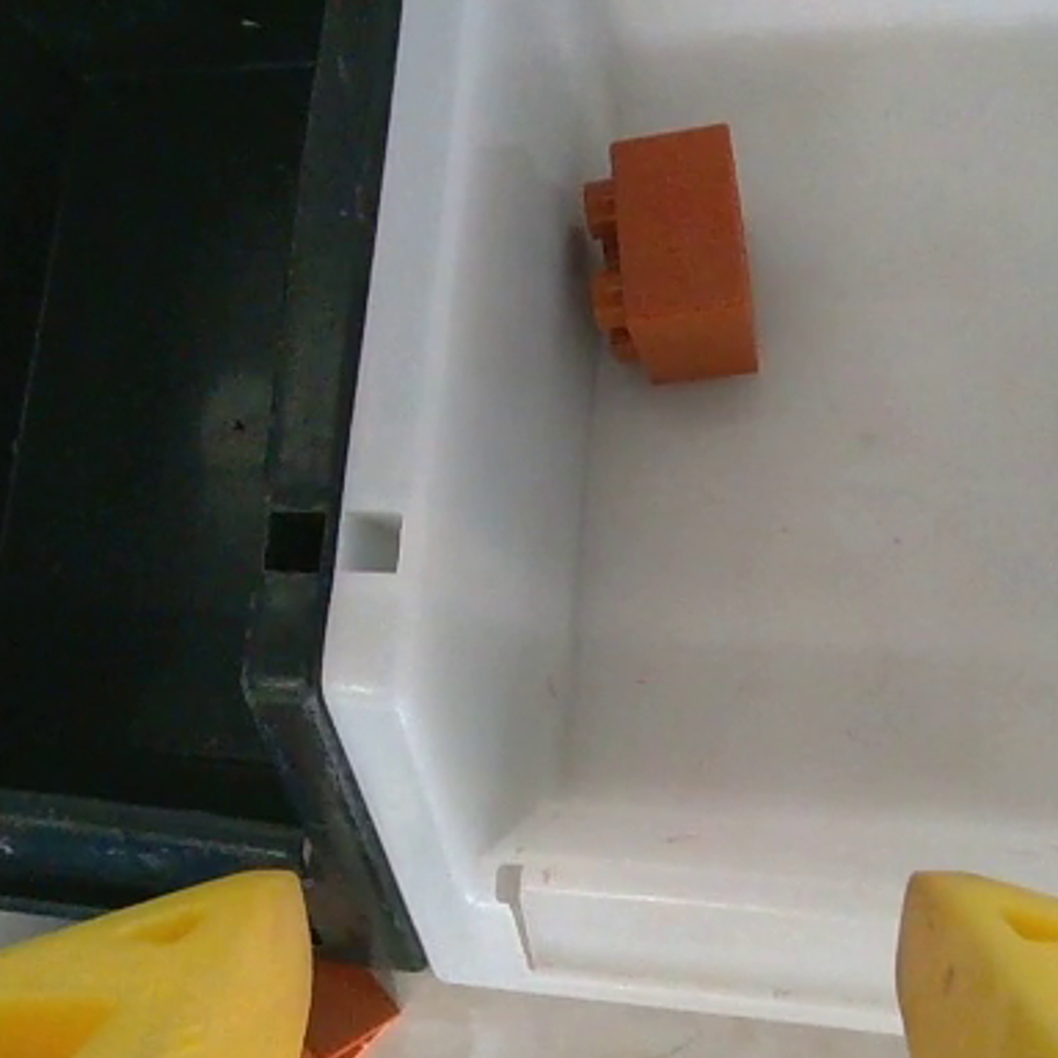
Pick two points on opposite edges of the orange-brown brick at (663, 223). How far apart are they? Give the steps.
Real span ~ 4.0 cm
Edges: (654, 135), (681, 378)
Span in the image = sqrt((681 - 654)**2 + (378 - 135)**2) = 244 px
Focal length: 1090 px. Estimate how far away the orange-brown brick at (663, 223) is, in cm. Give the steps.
Depth = focal length * real span / span in the image = 1090 * 4.0 / 244 = 17.9 cm
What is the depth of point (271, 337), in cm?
21.5
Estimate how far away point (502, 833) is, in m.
0.148
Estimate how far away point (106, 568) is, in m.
0.213
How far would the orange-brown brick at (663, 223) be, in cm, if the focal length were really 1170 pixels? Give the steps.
Depth = focal length * real span / span in the image = 1170 * 4.0 / 244 = 19.2 cm
